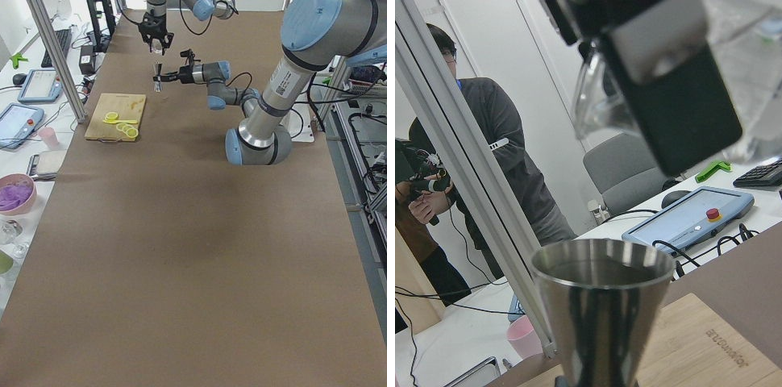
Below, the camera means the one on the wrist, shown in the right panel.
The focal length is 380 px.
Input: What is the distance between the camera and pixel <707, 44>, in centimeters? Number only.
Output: 13.8
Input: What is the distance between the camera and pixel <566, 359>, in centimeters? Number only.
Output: 22.4
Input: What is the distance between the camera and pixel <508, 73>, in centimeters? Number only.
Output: 231.4
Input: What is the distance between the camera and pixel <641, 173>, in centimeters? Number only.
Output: 213.9
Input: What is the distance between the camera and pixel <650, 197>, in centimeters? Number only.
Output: 210.1
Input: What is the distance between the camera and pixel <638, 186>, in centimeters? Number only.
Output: 210.8
